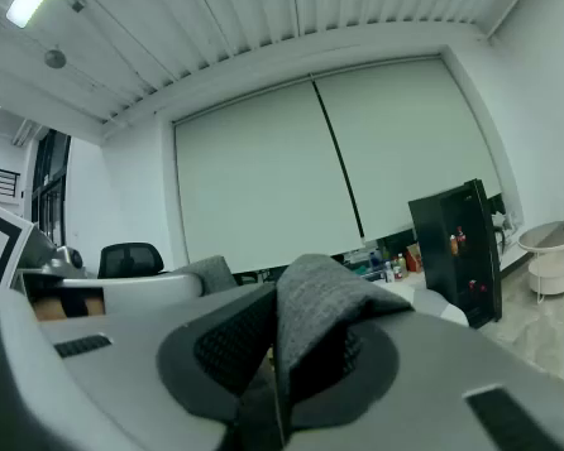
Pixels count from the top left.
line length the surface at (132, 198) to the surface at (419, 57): 3.7 meters
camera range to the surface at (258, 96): 1.7 meters
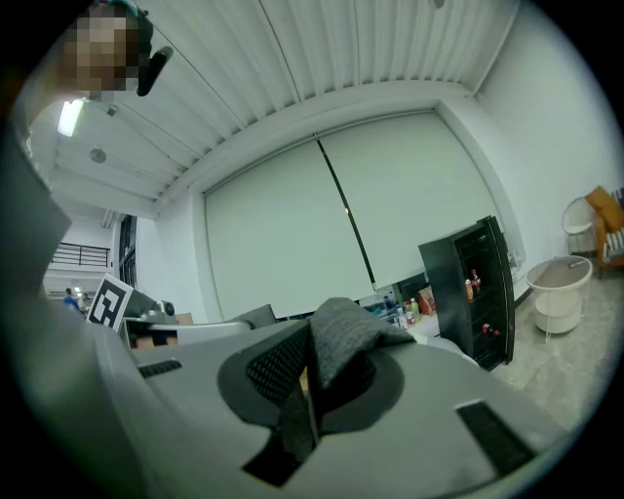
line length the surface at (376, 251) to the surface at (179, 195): 2.7 meters
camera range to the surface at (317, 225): 1.4 meters
